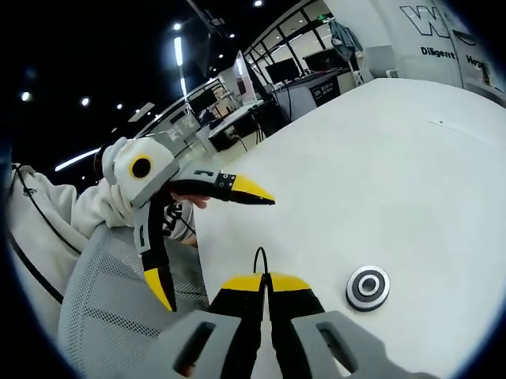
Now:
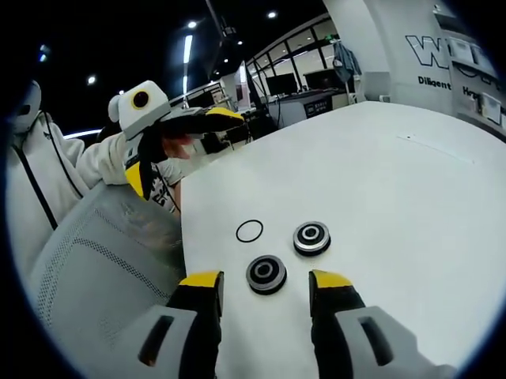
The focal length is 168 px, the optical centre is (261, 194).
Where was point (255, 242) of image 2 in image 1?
hidden
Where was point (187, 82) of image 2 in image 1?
[186, 84]
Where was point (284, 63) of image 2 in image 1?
[280, 49]
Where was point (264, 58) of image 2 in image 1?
[259, 48]
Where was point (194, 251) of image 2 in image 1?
hidden
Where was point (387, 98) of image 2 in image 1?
[394, 72]
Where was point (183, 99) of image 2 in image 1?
[185, 101]
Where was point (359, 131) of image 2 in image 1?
[385, 116]
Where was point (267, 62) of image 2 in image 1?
[263, 51]
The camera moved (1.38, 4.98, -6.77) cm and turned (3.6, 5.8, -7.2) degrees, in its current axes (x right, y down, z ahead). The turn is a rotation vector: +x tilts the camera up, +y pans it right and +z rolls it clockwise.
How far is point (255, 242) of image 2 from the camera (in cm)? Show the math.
Same point in image 1: hidden, so can't triangulate
Depth by eye ≈ 22.1 cm
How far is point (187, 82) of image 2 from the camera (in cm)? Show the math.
Same point in image 1: (186, 84)
Lens distortion: too large to triangulate
Depth by eye ≈ 376.5 cm
